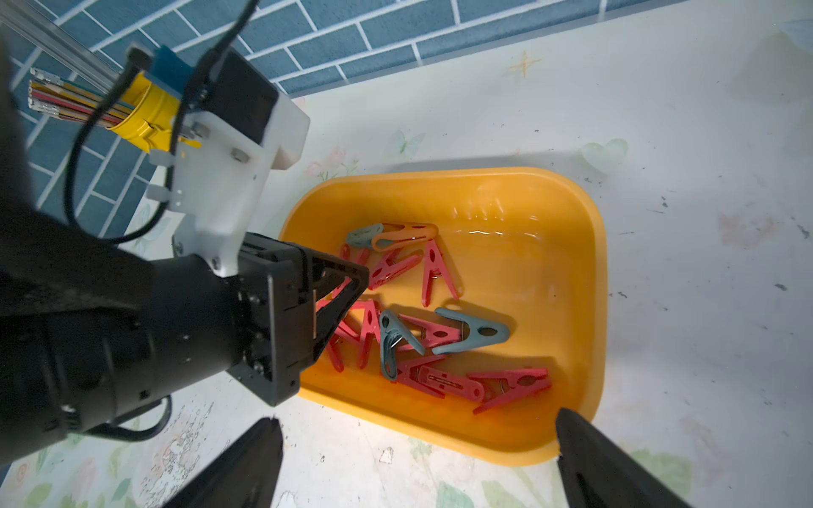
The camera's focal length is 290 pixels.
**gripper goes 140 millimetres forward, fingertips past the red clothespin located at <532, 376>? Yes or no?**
Yes

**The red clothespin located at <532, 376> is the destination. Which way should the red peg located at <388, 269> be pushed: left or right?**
Right

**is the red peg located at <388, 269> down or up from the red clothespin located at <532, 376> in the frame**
Up

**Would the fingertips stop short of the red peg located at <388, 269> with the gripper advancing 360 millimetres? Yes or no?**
No

